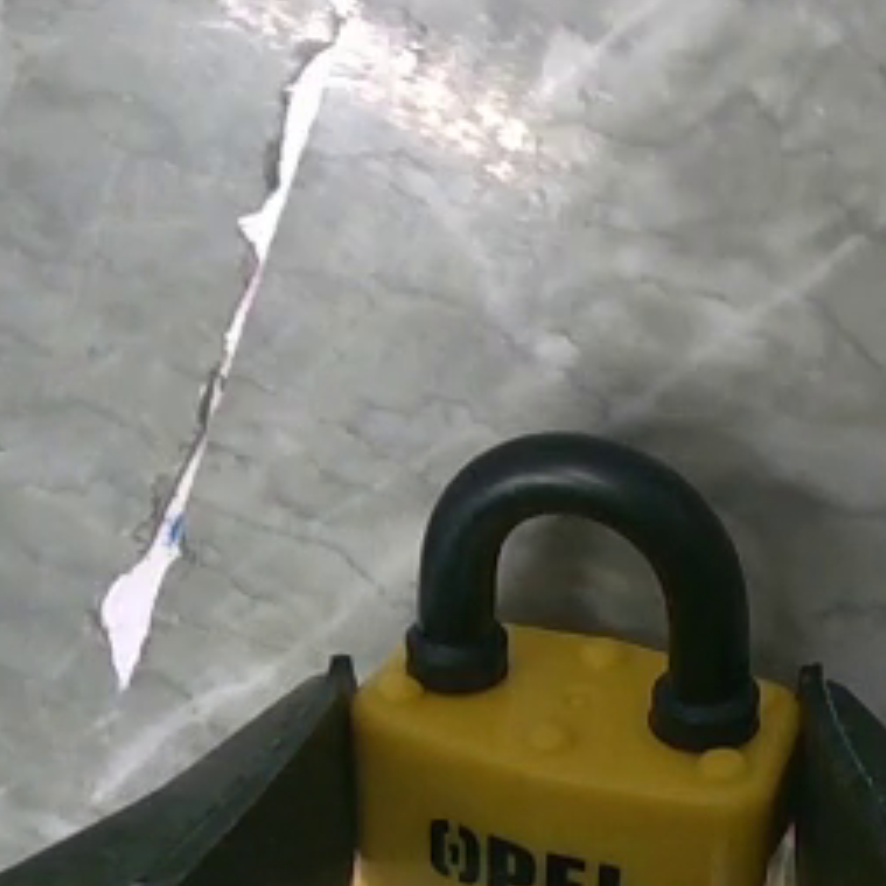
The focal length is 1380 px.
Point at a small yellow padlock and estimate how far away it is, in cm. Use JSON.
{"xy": [572, 835], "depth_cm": 12.9}
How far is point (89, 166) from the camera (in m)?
0.145
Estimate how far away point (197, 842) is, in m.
0.094
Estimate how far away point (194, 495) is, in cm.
16.1
